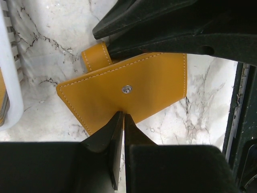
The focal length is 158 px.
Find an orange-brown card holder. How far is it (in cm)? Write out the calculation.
Position in the image: (132, 92)
Endpoints: (56, 91), (186, 96)
Size in the image = sqrt((186 - 56)^2 + (96 - 91)^2) = 130 px
Actual size: about 12.4 cm
Depth = focal length * actual size / size in the image = 158 * 12.4 / 130 = 15.1 cm
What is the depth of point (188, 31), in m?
0.089
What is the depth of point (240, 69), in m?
0.215
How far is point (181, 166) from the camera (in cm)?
3.0
